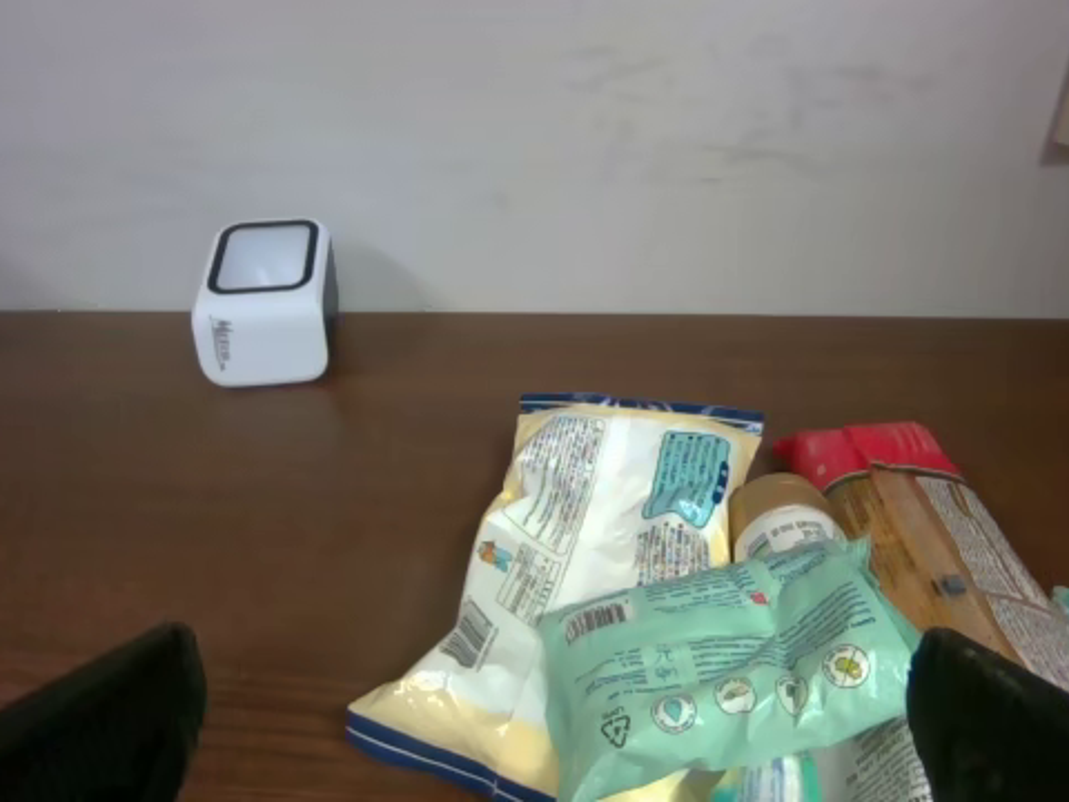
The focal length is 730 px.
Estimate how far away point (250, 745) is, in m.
0.27
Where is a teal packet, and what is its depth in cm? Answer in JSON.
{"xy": [729, 667], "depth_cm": 22.3}
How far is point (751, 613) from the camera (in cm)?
24.2
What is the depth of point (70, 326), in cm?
63.6
